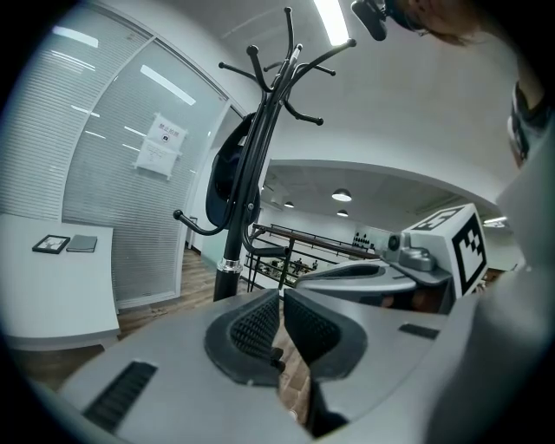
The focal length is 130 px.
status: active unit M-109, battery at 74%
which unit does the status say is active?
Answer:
the active unit is M-109.
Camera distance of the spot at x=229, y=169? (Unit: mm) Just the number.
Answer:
274
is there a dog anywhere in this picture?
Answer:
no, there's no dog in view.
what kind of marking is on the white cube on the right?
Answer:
it has a black and white square pattern, like a printed tracking marker.
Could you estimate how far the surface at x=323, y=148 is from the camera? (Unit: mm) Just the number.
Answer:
1751
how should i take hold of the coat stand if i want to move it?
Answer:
grip it by the main upright post rather than the hooks, and keep it upright so it doesn't tip over.
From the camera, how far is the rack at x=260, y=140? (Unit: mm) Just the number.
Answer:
238
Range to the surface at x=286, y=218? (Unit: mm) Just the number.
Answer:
5356
